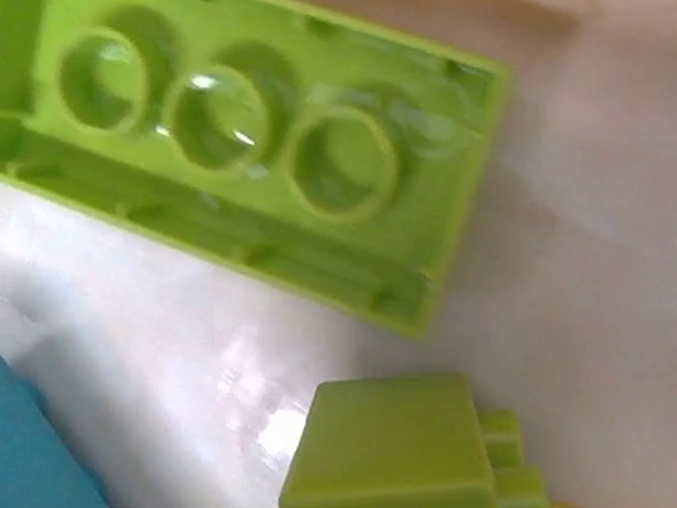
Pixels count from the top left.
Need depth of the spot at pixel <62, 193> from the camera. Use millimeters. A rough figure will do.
94
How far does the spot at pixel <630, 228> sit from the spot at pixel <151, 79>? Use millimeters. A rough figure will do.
61
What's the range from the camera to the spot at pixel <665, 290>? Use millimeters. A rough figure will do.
84
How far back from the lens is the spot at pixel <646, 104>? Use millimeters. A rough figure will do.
82
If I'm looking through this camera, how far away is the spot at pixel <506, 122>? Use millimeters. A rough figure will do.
88
